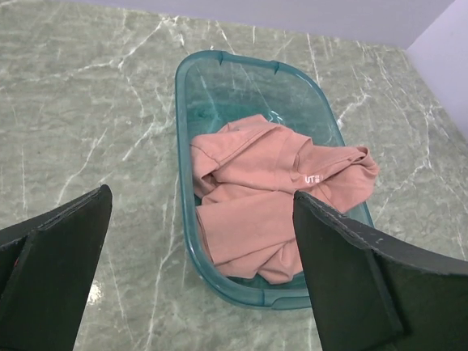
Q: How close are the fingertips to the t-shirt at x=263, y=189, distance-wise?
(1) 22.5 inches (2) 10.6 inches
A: (2)
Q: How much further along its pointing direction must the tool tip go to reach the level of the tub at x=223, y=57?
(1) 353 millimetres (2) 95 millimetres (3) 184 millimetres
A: (1)
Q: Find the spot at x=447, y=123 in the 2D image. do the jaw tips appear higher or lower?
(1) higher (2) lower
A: (2)
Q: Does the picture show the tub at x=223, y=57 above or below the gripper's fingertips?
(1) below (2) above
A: (2)
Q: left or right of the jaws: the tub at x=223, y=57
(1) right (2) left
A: (1)
